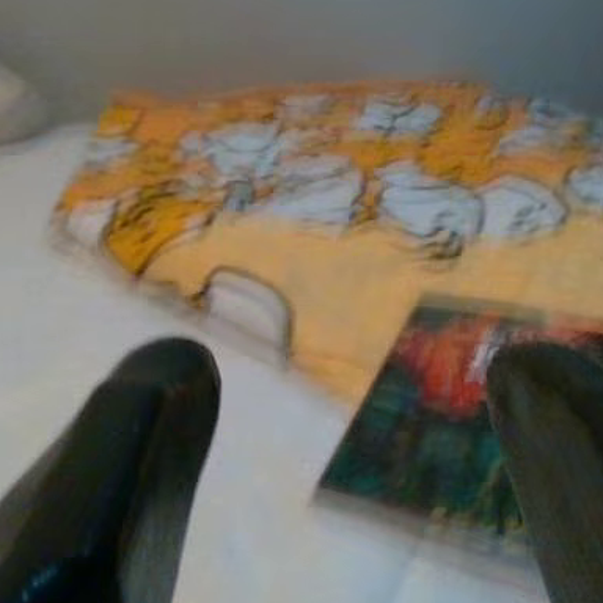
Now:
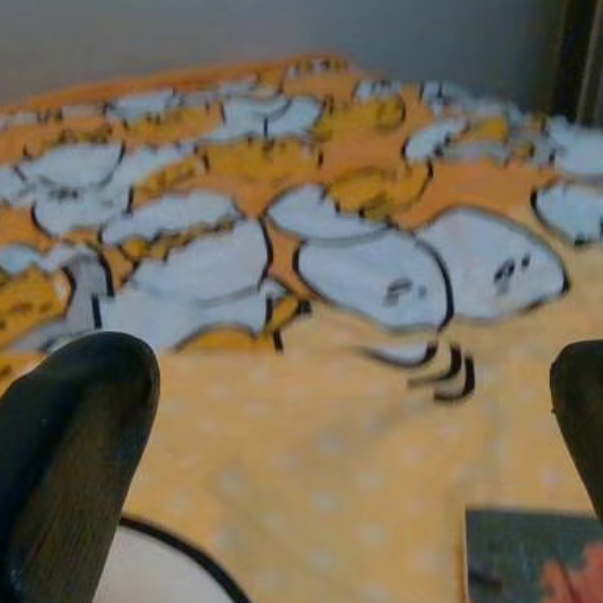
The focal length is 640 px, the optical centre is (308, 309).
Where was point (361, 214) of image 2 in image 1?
[439, 175]
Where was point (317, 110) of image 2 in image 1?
[438, 113]
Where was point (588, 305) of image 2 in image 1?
[570, 232]
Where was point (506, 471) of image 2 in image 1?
[457, 285]
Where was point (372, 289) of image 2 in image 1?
[426, 214]
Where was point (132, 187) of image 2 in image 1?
[281, 149]
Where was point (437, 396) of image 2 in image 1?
[436, 254]
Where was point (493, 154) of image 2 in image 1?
[555, 146]
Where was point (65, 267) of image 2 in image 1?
[225, 186]
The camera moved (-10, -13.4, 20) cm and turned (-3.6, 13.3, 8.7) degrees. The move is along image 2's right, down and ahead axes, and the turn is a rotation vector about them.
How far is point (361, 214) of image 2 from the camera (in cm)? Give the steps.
Match in image 1: (439, 175)
Lens distortion: small
Without the rotation = (439, 175) rotated by (3.6, -13.3, -8.7) degrees = (265, 128)
Disparity in x = 265 − 361 = -96 px
Pixels from centre = 265 − 308 = -43 px
Depth = (focal length × move right − pixels from centre × move ahead) ÷ disparity = (640 × (-10) − (-43) × 20) ÷ (-96) = (-6400 − (-860)) ÷ (-96) = -5540 ÷ (-96) = 57.7 cm
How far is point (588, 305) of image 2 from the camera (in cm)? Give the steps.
Match in image 1: (570, 232)
Lens distortion: small
Without the rotation = (570, 232) rotated by (3.6, -13.3, -8.7) degrees = (395, 171)
Disparity in x = 395 − 588 = -193 px
Pixels from centre = 395 − 308 = 87 px
Depth = (focal length × move right − pixels from centre × move ahead) ÷ disparity = (640 × (-10) − 87 × 20) ÷ (-193) = (-6400 − 1740) ÷ (-193) = -8140 ÷ (-193) = 42.2 cm
